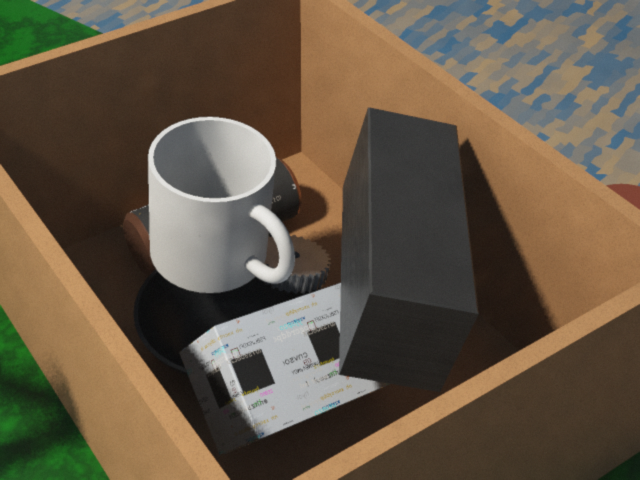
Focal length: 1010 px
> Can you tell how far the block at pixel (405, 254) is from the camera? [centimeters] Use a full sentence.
The z-distance from the camera to the block at pixel (405, 254) is 56.2 centimeters.
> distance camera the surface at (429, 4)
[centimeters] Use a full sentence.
The depth at the surface at (429, 4) is 235.9 centimeters.
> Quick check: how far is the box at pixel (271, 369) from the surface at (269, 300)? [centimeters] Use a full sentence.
The distance from the box at pixel (271, 369) to the surface at (269, 300) is 15.9 centimeters.
